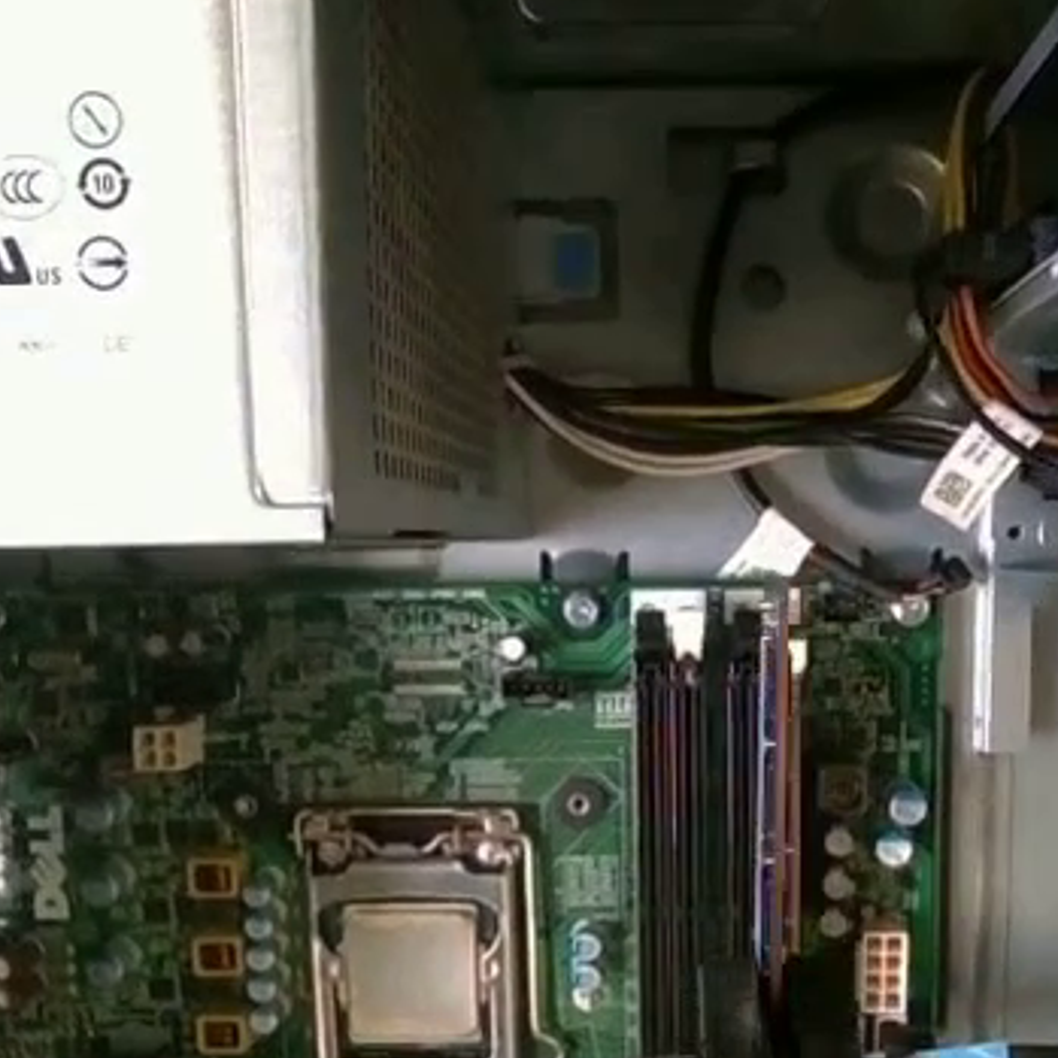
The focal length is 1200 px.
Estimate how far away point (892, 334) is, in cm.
26.6
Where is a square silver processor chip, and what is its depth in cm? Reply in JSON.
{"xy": [413, 959], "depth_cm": 26.9}
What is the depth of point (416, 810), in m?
0.267
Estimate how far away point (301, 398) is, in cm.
11.9
